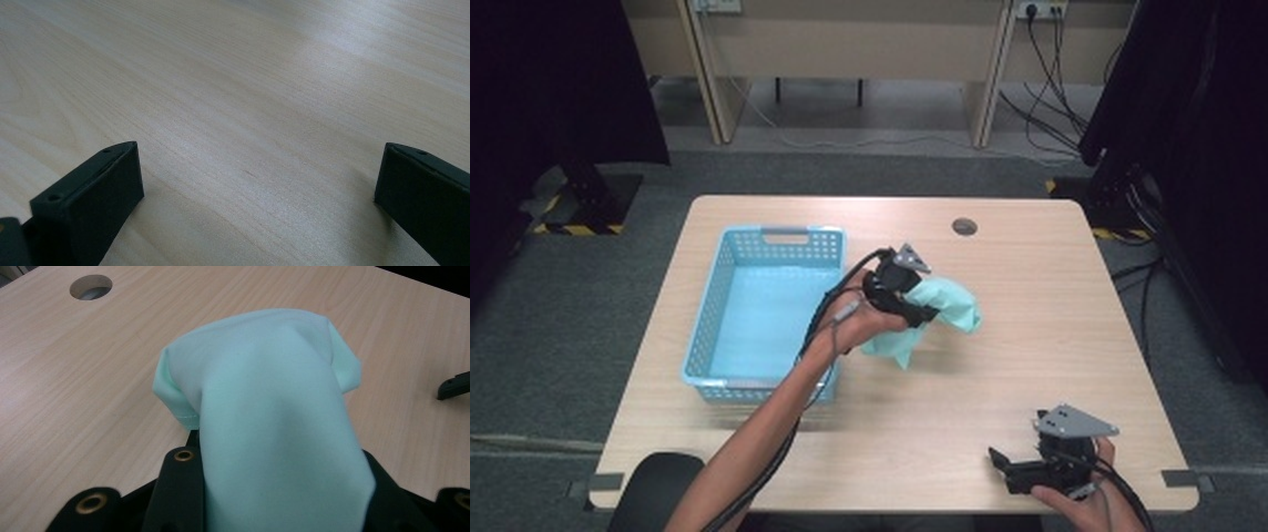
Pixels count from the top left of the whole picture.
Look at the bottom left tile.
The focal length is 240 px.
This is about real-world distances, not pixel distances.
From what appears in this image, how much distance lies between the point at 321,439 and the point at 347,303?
0.29 m

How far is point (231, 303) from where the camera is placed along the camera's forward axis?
0.951 feet

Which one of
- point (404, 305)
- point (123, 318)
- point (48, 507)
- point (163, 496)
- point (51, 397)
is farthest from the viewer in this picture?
point (404, 305)

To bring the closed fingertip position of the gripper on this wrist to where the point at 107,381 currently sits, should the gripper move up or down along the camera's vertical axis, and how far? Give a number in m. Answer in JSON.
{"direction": "up", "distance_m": 0.024}

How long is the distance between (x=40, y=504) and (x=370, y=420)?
27.7cm

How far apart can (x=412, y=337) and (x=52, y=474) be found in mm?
382

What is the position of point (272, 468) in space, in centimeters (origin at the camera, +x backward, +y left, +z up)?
(-6.9, -1.1, -2.0)

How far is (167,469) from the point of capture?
0.237ft

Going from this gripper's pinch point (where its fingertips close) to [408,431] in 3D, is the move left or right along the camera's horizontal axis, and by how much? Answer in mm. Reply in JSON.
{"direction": "right", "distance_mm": 148}

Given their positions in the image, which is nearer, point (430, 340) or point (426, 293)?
point (430, 340)

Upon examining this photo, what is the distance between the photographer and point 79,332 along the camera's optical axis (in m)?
0.26

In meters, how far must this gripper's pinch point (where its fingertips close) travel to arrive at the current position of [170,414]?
0.12

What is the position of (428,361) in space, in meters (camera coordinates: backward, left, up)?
(-0.260, -0.211, 0.042)

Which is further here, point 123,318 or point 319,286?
point 319,286

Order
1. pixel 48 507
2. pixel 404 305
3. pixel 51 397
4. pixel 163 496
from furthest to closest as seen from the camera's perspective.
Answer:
pixel 404 305
pixel 51 397
pixel 48 507
pixel 163 496

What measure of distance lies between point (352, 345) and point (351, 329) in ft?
0.08

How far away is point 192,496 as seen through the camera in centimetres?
6.0

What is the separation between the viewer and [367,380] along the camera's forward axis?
0.24 m

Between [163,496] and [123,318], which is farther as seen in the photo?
[123,318]

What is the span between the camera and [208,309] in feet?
0.93

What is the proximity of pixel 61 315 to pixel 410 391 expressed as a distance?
1.250 feet

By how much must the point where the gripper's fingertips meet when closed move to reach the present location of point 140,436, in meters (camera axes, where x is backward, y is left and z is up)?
(-0.089, 0.090, -0.024)

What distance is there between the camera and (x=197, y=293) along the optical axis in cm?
29.6

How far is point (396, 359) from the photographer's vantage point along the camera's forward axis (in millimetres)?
259

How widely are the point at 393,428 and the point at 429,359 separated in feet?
0.35

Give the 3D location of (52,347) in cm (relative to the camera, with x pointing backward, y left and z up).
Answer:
(-24.5, 18.7, 5.3)

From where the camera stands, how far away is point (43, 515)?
17.0 cm
